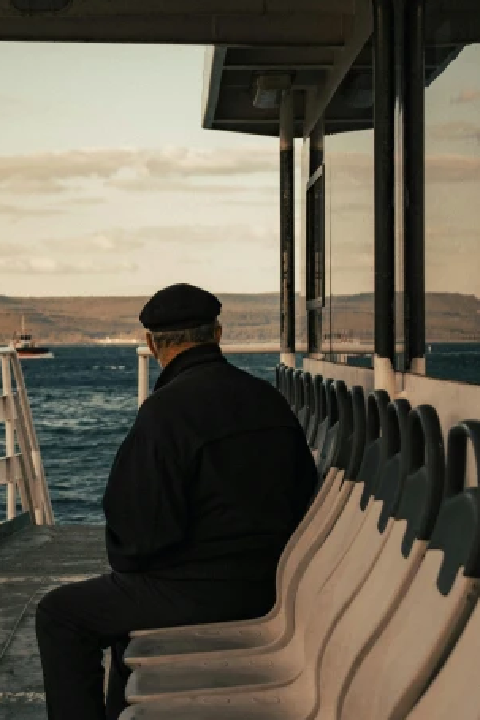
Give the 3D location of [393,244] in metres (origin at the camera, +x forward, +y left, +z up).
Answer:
(4.74, -0.53, 0.40)

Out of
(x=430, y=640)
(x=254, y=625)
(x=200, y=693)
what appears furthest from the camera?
(x=254, y=625)

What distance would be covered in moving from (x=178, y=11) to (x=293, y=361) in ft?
10.9

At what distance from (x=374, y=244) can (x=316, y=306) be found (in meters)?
3.26

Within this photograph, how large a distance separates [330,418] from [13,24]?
2.77 meters

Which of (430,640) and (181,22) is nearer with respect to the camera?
(430,640)

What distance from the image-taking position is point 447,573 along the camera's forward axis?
100 inches

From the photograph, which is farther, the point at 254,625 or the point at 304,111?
the point at 304,111

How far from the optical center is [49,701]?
4294mm

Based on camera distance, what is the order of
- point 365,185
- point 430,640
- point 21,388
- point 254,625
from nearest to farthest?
point 430,640
point 254,625
point 365,185
point 21,388

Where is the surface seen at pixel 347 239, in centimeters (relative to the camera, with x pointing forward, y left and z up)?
(653, -51, 57)

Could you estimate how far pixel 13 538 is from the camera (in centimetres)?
1095

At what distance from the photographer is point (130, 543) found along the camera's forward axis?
409 centimetres

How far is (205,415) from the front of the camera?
4.15m

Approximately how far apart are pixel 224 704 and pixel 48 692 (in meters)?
0.97

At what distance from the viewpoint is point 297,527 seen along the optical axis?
14.3 feet

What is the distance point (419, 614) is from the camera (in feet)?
8.78

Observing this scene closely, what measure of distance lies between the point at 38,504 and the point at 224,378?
28.3 ft

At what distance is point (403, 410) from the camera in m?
3.62

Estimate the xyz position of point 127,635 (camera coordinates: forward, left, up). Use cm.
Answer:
(425, 35, -86)

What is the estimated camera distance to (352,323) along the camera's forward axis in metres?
6.11

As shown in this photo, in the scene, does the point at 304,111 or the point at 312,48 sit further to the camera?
the point at 304,111

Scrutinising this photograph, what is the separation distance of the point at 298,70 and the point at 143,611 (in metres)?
4.78
